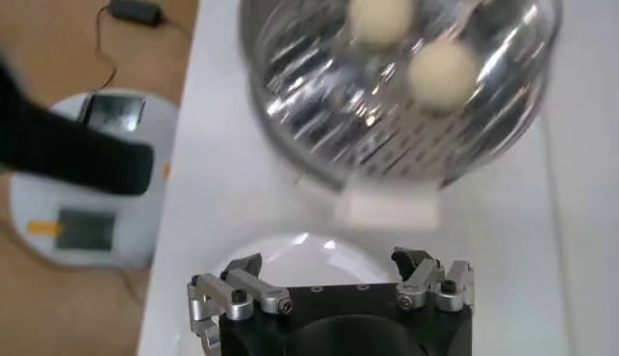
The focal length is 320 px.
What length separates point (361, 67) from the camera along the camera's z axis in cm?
36.1

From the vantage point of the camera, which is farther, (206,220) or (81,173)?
(81,173)

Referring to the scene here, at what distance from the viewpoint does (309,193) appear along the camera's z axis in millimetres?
479

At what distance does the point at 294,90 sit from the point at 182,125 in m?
0.23

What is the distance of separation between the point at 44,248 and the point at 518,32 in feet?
3.82

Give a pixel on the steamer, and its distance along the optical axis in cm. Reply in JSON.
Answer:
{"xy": [406, 98], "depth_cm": 35.5}

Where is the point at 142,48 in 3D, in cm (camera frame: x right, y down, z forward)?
(-70.6, -56.3, 131.4)

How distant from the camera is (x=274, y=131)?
1.059ft

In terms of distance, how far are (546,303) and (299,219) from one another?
1.271 ft

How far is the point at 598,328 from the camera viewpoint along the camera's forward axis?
1.519 feet

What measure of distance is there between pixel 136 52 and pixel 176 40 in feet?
0.55

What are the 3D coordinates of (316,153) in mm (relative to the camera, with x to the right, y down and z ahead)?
(4, -31, 317)

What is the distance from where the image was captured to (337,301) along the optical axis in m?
0.15

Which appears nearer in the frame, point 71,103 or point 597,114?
point 597,114

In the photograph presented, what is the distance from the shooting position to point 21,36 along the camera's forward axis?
1.28m

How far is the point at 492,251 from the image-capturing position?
482 mm

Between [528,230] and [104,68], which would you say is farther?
[104,68]

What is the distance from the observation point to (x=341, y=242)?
0.46 metres
